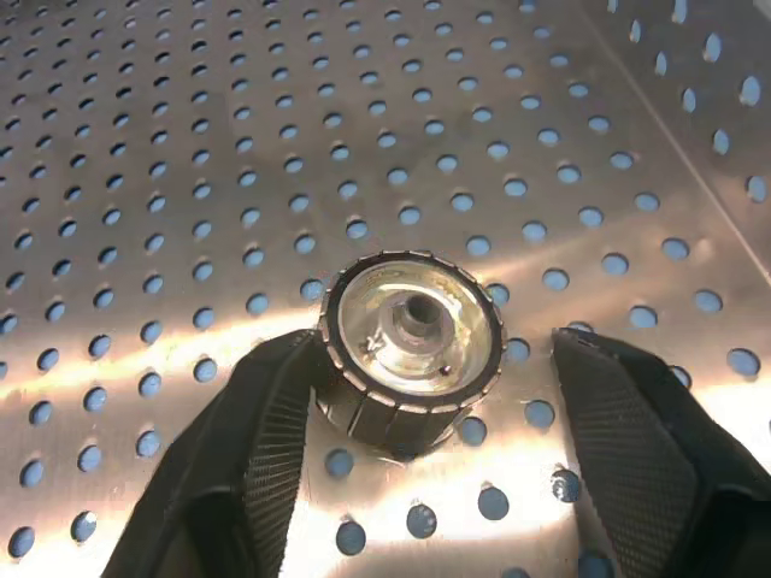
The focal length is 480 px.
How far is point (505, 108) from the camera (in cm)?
15.3
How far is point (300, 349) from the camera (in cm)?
9.0
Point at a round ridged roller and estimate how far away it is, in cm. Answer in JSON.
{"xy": [411, 328], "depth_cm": 9.5}
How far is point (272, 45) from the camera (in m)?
0.186
